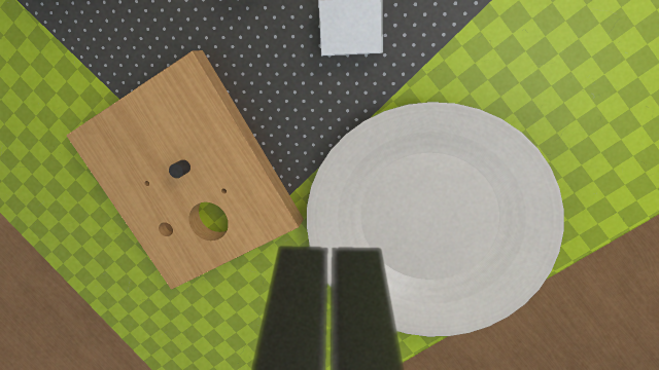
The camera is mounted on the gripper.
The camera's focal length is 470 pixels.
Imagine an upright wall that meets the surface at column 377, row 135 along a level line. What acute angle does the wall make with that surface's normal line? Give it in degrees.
31

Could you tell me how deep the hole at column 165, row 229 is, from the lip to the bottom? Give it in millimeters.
11

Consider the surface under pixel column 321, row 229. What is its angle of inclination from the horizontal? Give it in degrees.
31

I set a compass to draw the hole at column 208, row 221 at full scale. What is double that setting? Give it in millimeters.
35

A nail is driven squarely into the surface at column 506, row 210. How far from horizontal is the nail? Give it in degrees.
67

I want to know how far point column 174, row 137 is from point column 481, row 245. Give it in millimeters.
262

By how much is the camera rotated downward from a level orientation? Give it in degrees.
70

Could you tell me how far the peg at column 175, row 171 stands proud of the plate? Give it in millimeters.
14

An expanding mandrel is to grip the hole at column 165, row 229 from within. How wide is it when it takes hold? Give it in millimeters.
13

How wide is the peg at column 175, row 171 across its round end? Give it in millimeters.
12

